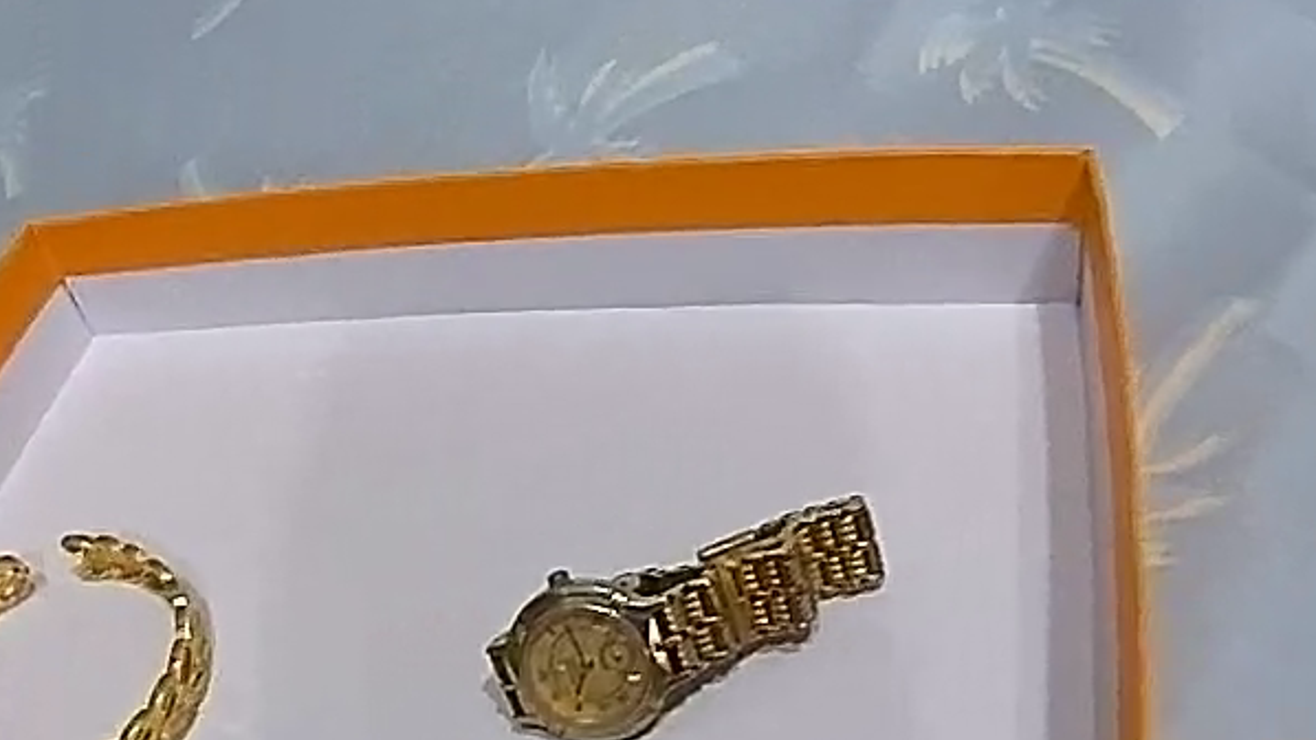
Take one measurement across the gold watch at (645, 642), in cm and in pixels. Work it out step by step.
True span ≈ 5.5 cm
Endpoints: (497, 682), (880, 580)
Span in the image = √((880 - 497)² + (682 - 580)²) = 396 px
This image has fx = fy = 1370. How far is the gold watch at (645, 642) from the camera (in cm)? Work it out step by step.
Depth = focal length · true span / span in the image = 1370 · 5.5 / 396 = 19.0 cm
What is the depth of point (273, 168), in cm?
29.9
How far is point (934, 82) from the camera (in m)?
0.24
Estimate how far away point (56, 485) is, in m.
0.25
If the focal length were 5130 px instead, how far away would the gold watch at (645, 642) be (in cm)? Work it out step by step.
Depth = focal length · true span / span in the image = 5130 · 5.5 / 396 = 71.2 cm
